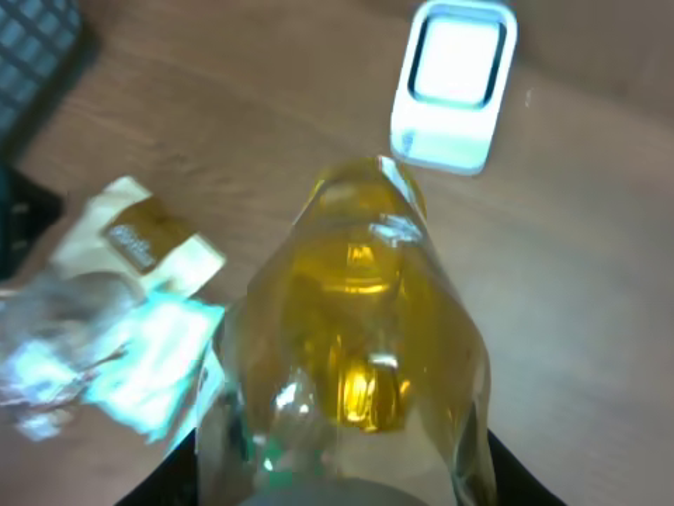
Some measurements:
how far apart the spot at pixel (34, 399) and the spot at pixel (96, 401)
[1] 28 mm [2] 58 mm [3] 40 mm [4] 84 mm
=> 2
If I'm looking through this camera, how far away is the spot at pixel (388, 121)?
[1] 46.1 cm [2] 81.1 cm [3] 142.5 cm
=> 1
